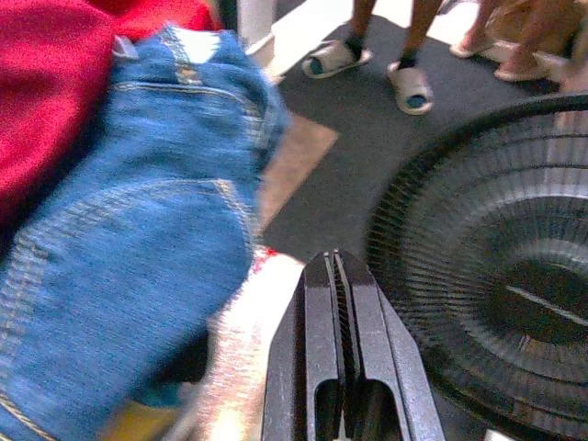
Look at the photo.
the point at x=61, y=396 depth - 12.1cm
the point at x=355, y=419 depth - 7.1cm
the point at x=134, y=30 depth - 21.0cm
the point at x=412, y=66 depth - 116.4cm
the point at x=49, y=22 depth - 15.0cm
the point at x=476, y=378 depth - 35.9cm
